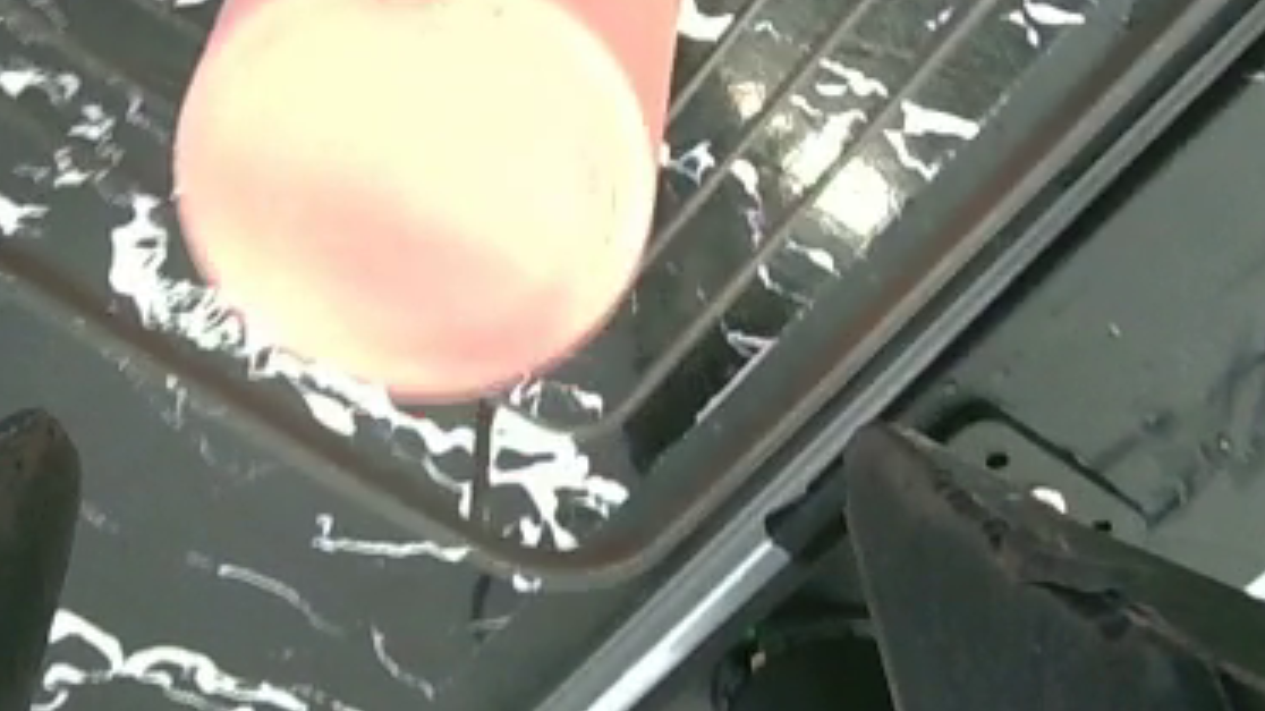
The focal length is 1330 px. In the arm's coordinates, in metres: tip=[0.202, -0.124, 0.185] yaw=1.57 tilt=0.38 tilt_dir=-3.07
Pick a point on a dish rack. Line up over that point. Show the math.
Dish rack: at (913, 1)
Going straight down, the gripper lands at: (475, 320)
Gap right in the picture ≈ 0.096 m
Gap up in the picture ≈ -0.002 m
Picture right, in the arm's axes = (cos(yaw), sin(yaw)) = (cos(1.57), sin(1.57)) = (0.001, 1.000)
Picture up, in the arm's axes = (-sin(yaw), cos(yaw)) = (-1.000, 0.001)
Move = gap right × picture right + gap up × picture up = 0.096 × (0.001, 1.000) + (-0.002) × (-1.000, 0.001) = (0.002, 0.096) m
Goal = tip + move = (0.202, -0.124) + (0.002, 0.096) = (0.204, -0.028) m
Distance to move = √(0.002² + 0.096²) = 0.096 m
Lined up before the move (within 0.02 m)? 0.096 ≥ 0.02, so no
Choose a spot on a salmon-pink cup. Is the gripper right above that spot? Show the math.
Salmon-pink cup: at (423, 113)
Going straight down, the gripper lands at: (475, 320)
Gap right in the picture ≈ -0.006 m
Gap up in the picture ≈ 0.028 m
Picture right, in the arm's axes = (cos(yaw), sin(yaw)) = (cos(1.57), sin(1.57)) = (0.001, 1.000)
Picture up, in the arm's axes = (-sin(yaw), cos(yaw)) = (-1.000, 0.001)
Move = gap right × picture right + gap up × picture up = -0.006 × (0.001, 1.000) + 0.028 × (-1.000, 0.001) = (-0.028, -0.006) m
Goal = tip + move = (0.202, -0.124) + (-0.028, -0.006) = (0.174, -0.130) m
Distance to move = √((-0.028)² + (-0.006)²) = 0.029 m
Lined up (within 0.02 m)? 0.029 ≥ 0.02, so no
